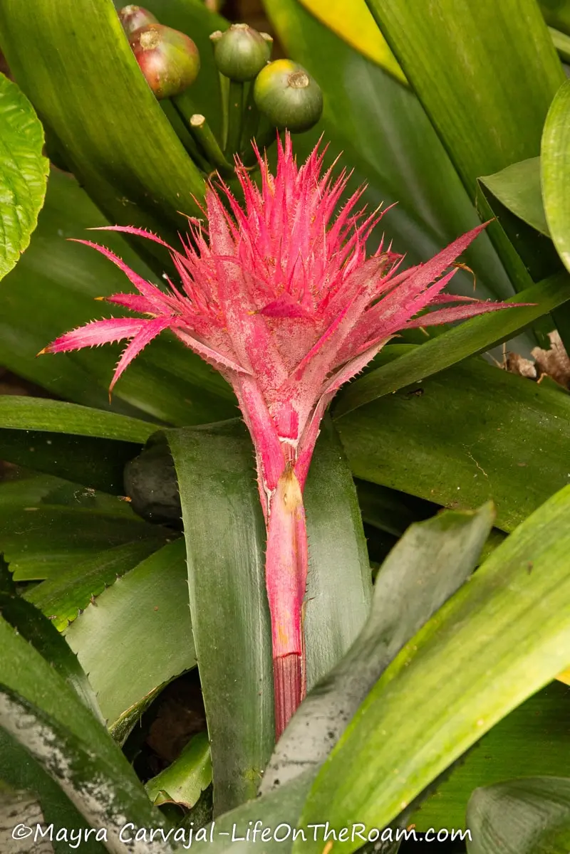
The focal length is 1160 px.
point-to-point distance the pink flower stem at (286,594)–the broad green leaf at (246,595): 3.3 centimeters
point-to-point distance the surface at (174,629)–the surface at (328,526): 8.8 centimeters
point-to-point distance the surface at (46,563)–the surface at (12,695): 23.1 centimeters
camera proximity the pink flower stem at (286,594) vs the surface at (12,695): the surface at (12,695)
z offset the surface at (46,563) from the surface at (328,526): 12.7 centimeters
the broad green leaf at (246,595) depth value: 46.3 centimeters
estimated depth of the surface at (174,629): 51.0 centimeters
